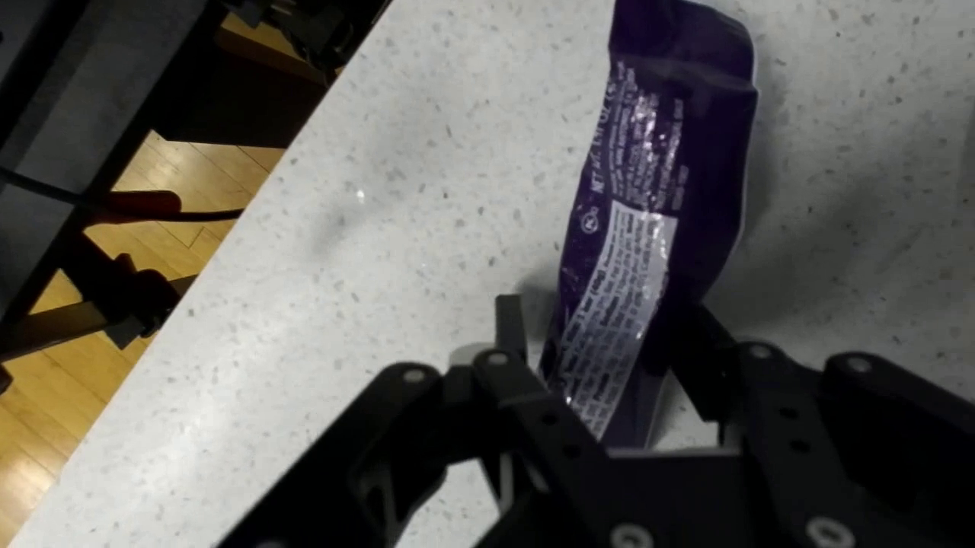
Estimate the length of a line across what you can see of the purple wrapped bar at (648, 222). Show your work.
True size ~ 4.3 cm
Edges: (572, 207), (736, 241)
Apparent size = sqrt((736 - 572)**2 + (241 - 207)**2) = 167 px
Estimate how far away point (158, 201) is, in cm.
39.6
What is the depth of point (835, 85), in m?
0.155
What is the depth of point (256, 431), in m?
0.195
